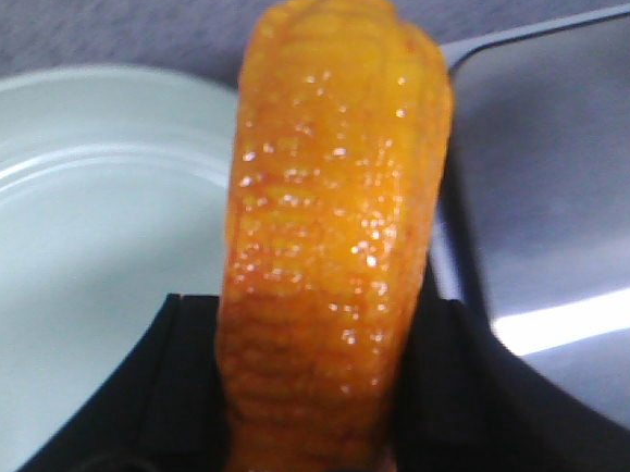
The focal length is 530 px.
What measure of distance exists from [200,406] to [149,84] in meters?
0.11

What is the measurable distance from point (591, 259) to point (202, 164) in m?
0.13

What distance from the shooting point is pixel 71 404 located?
174mm

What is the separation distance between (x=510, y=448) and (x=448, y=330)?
2.8cm

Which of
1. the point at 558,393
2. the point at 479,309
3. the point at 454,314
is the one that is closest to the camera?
the point at 558,393

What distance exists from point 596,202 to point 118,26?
175mm

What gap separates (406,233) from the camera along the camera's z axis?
0.298ft

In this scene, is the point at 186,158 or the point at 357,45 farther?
the point at 186,158

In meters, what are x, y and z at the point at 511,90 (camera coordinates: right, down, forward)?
(0.065, -0.048, 0.175)

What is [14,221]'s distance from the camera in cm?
17.2

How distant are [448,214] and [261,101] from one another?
98 millimetres

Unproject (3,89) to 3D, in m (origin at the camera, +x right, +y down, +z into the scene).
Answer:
(-0.091, -0.043, 0.155)

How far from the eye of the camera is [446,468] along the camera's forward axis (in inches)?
3.19

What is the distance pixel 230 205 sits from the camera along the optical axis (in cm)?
9.1

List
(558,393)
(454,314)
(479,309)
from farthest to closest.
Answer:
1. (479,309)
2. (454,314)
3. (558,393)

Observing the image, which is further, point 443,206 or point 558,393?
point 443,206

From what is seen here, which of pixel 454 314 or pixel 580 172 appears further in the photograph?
pixel 580 172

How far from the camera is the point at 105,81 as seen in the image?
16.0 centimetres

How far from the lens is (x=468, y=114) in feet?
0.56

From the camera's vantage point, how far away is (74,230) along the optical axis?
17.6cm

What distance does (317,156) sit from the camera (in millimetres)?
86

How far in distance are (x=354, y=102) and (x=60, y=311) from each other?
13.4 cm

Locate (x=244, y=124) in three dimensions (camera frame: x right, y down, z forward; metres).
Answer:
(-0.012, -0.019, 0.090)
